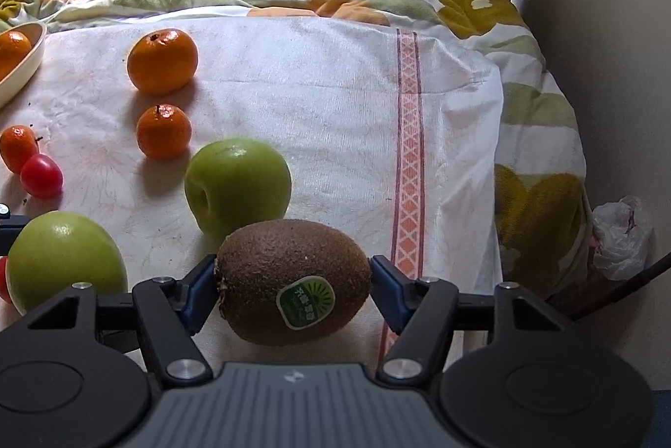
Question: Suppose a sound pulse were emitted from the camera. Which would it hit later, the red tomato near (41, 175) or the kiwi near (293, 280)?
Answer: the red tomato

Question: If a finger tracing straight across the picture must touch the red tomato near (41, 175) before the kiwi, does it start from the left or right?
Answer: left

Question: Once the image is turned upside down by a half-turn rotation, is the red tomato near (41, 175) on the left or right of the kiwi?
Answer: right

Question: Suppose a radar at the camera lens pinged once. Would the echo off the kiwi arrive after the echo off the red tomato near (41, 175)?
Answer: no

